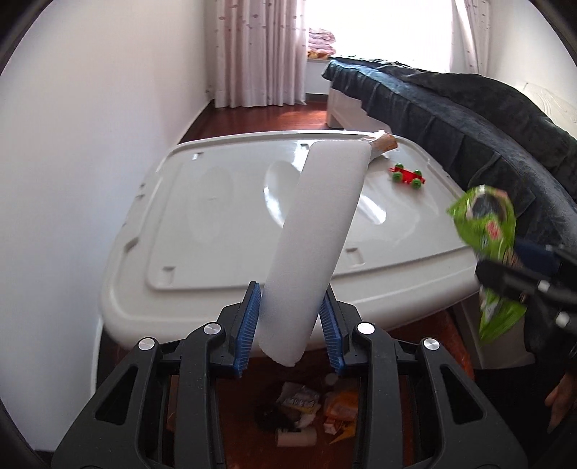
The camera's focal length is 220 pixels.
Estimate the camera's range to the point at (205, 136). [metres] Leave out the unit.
1.328
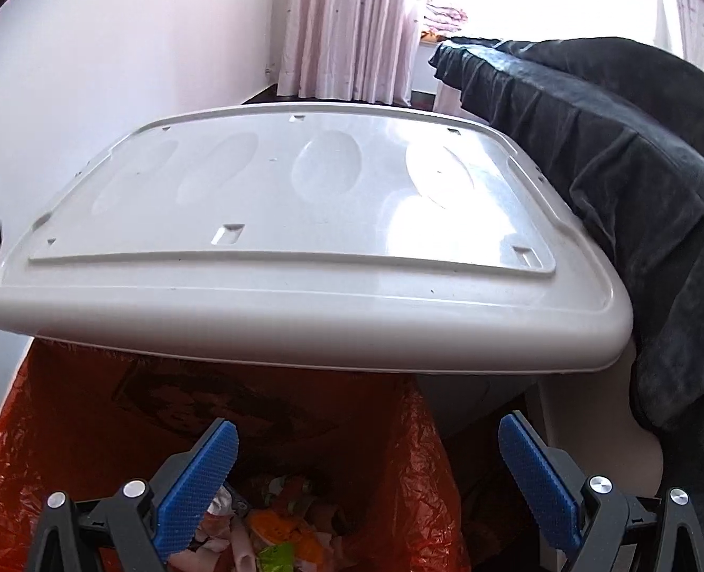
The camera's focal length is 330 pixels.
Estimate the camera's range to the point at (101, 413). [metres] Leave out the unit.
0.255
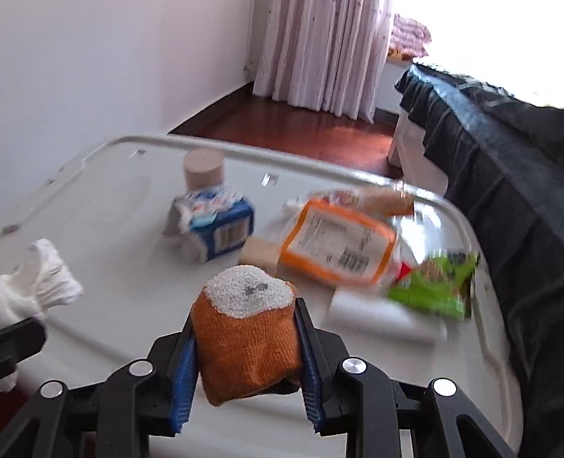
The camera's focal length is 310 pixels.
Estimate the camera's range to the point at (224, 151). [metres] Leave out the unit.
0.480
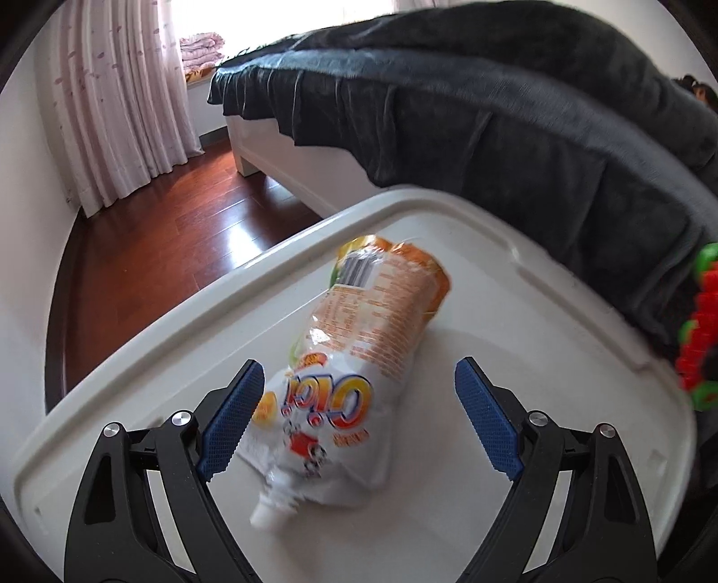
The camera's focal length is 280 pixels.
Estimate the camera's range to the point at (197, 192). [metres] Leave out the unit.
1.003
